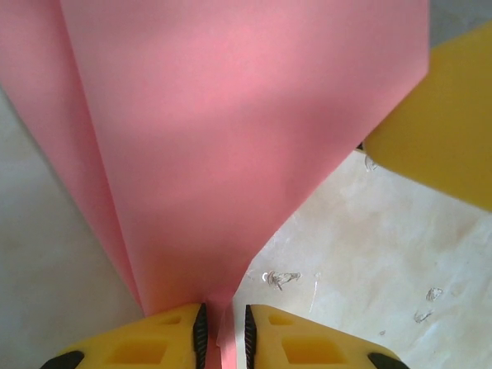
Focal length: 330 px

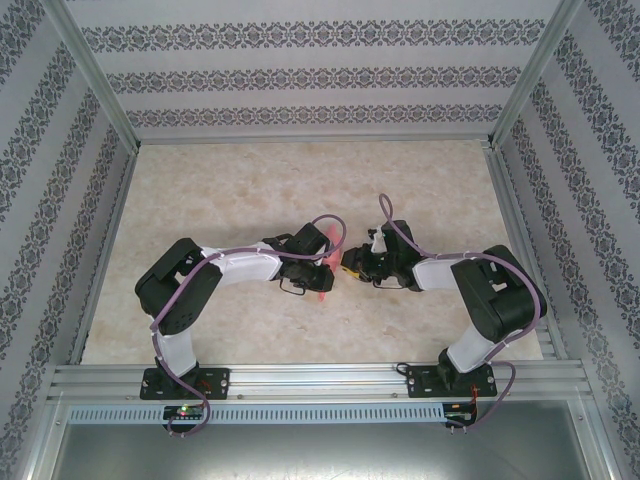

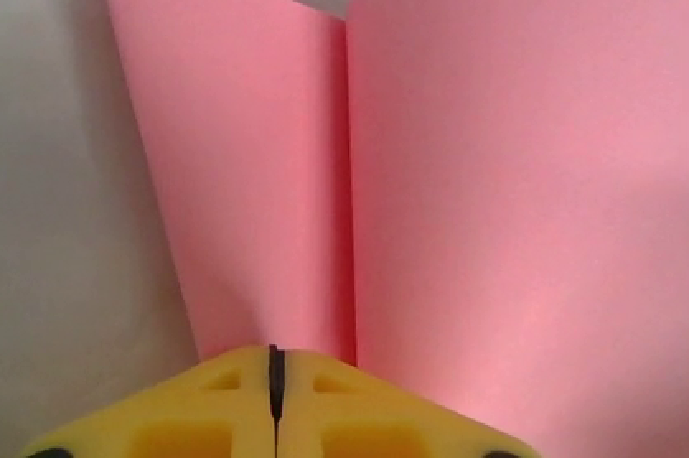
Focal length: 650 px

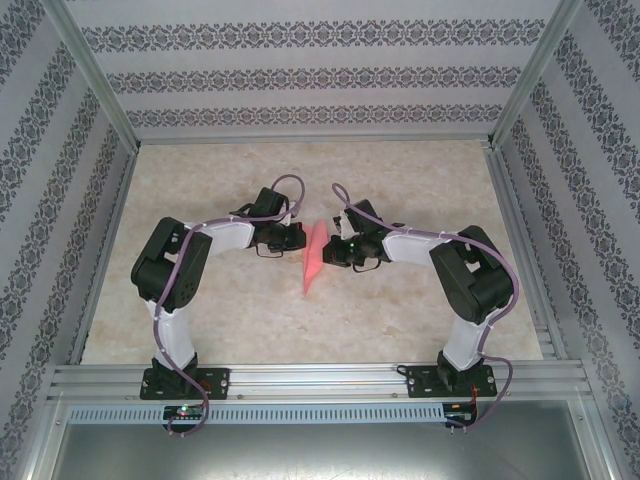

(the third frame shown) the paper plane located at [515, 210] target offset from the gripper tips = 3 cm to the right, 2 cm up and 1 cm forward
